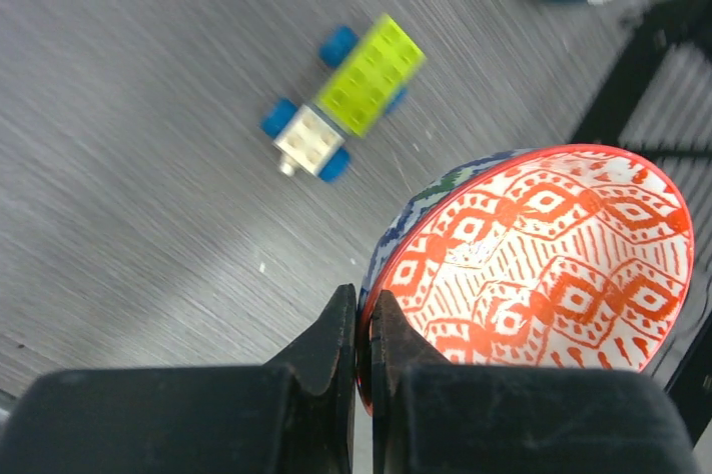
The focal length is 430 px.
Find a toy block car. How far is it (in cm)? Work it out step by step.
Location: (377, 62)
Opposite edges: (281, 171), (399, 26)
Size in pixels = sqrt((399 - 281)**2 + (171 - 26)**2) = 187 px
True size ~ 11.4 cm
Distance from the camera = focal length * true size / size in pixels = 430 * 11.4 / 187 = 26.2 cm
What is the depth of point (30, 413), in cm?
3.2
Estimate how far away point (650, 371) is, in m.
0.453
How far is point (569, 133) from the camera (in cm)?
38.2
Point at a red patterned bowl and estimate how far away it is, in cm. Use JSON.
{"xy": [533, 270], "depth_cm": 16.6}
